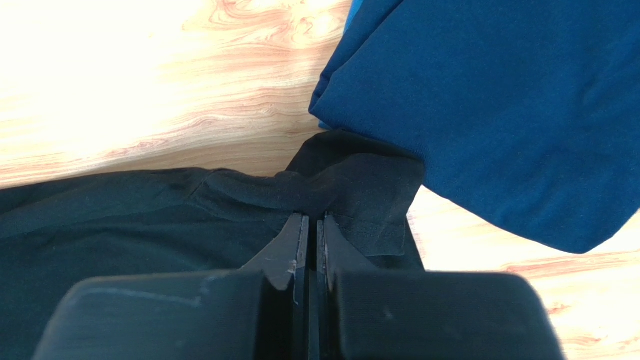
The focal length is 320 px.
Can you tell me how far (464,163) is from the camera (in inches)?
8.52

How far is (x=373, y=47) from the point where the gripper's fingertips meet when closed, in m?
0.118

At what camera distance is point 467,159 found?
21.6cm

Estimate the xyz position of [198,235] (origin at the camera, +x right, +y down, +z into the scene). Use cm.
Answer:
(-11.3, 5.5, 31.1)

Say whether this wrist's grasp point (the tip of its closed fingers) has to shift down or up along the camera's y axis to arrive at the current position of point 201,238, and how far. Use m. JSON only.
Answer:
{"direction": "down", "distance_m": 0.041}

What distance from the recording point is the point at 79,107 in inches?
11.23

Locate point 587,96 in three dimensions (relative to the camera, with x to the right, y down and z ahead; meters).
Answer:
(0.169, -0.051, 0.198)

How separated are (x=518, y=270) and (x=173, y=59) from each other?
15.18 inches

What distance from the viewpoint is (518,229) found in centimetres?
23.1

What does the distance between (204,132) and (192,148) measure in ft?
0.061

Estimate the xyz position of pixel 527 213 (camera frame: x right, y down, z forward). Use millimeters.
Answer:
(147, 24, 223)

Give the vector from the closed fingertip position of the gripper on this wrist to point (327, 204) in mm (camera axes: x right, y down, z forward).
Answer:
(7, -3, 23)

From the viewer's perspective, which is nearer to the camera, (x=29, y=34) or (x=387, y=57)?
(x=387, y=57)

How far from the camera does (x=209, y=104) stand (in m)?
0.286

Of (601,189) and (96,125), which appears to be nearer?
(601,189)

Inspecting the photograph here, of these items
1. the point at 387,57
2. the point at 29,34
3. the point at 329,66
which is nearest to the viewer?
the point at 387,57

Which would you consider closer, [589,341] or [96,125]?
[96,125]

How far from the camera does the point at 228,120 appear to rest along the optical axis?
0.950 ft

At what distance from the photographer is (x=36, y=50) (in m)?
0.274

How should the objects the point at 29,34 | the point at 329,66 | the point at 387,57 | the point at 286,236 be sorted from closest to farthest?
1. the point at 286,236
2. the point at 387,57
3. the point at 329,66
4. the point at 29,34

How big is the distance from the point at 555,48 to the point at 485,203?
104 millimetres

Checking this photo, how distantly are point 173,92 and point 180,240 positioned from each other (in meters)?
0.140

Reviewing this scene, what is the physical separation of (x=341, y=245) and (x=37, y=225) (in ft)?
1.142

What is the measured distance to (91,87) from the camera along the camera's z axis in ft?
0.925

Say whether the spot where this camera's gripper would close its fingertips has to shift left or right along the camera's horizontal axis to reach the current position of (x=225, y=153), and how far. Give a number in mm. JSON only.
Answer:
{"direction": "left", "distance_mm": 82}

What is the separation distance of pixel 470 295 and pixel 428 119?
0.638ft

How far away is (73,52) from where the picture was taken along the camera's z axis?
27.5 cm
